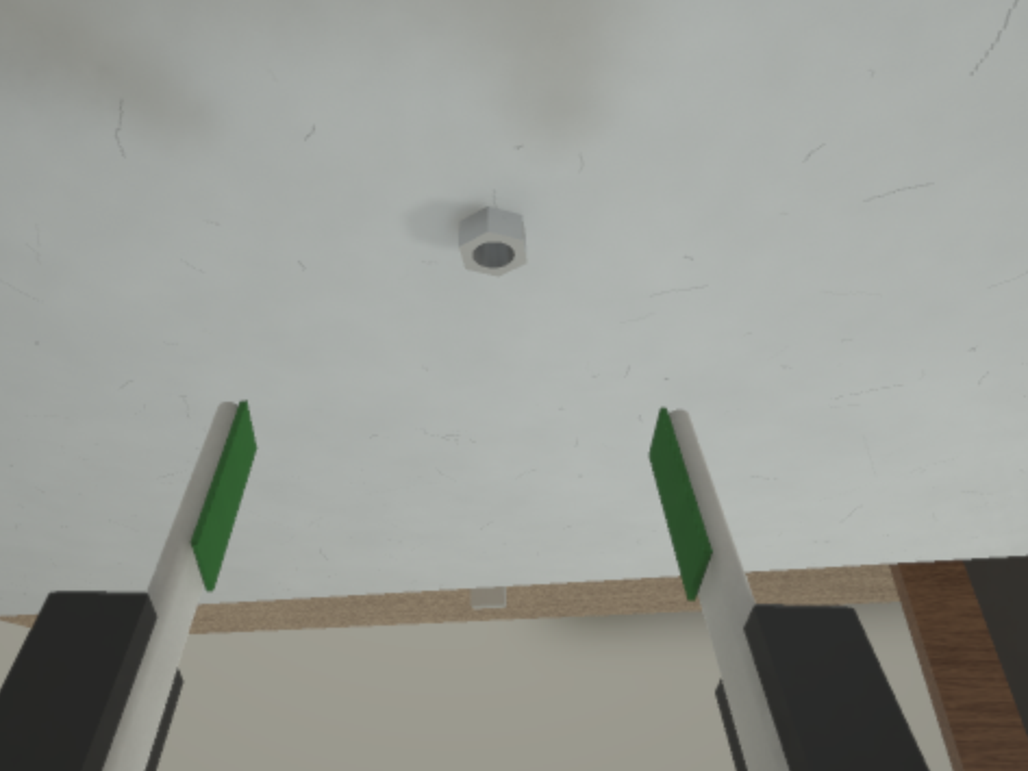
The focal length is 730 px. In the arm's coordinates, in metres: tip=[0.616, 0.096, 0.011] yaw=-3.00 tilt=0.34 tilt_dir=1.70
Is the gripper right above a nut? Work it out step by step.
Nut: at (494, 253)
Spot straight below the gripper: (458, 157)
Error right in the picture ≈ 0.012 m
Error up in the picture ≈ -0.036 m
Picture right, in the arm's axes = (cos(yaw), sin(yaw)) = (cos(-3.00), sin(-3.00)) = (-0.990, -0.141)
Picture up, in the arm's axes = (-sin(yaw), cos(yaw)) = (0.141, -0.990)
Move = error right × picture right + error up × picture up = 0.012 × (-0.990, -0.141) + (-0.036) × (0.141, -0.990) = (-0.017, 0.034) m
Goal = tip + move = (0.616, 0.096) + (-0.017, 0.034) = (0.599, 0.130) m
Distance to move = √((-0.017)² + 0.034²) = 0.038 m
Lined up (within 0.02 m)? 0.038 ≥ 0.02, so no
